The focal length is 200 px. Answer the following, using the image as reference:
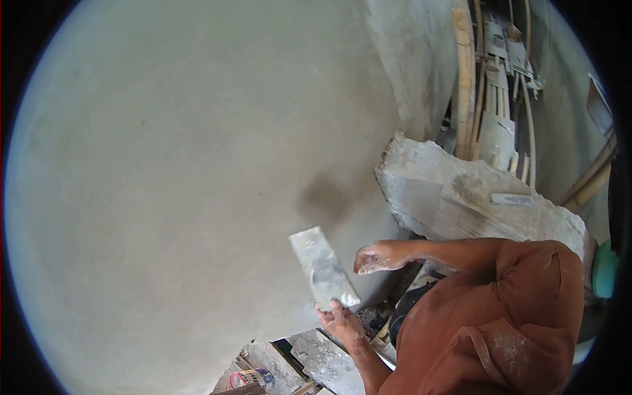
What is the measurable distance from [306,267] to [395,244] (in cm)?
18.8

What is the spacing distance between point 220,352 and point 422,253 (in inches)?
23.99

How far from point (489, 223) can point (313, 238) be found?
585 millimetres

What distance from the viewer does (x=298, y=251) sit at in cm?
38.4

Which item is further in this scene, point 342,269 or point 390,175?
point 390,175

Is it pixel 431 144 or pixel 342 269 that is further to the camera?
pixel 431 144

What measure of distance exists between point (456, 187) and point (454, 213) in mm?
106

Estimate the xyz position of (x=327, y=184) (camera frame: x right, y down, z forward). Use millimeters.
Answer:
(32, -49, 497)

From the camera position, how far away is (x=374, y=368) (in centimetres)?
33.2

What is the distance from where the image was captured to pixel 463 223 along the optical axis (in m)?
0.577

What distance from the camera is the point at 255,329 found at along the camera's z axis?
52.4 cm

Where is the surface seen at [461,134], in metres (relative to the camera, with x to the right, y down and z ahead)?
(0.843, -0.401, 0.888)

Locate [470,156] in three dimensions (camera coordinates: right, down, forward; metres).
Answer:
(1.092, -0.336, 1.083)

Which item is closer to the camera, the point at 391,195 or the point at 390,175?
the point at 390,175

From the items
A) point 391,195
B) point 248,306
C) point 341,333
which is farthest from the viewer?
point 391,195

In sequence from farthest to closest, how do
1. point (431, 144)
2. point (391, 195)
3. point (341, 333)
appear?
point (391, 195) > point (431, 144) > point (341, 333)

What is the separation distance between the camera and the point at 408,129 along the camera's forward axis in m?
0.748

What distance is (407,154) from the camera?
641 millimetres

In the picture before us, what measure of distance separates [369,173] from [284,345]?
1678 mm

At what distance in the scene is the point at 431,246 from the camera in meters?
0.362

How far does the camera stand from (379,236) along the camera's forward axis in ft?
3.234

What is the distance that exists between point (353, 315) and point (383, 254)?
0.174 m

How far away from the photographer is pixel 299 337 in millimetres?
1479
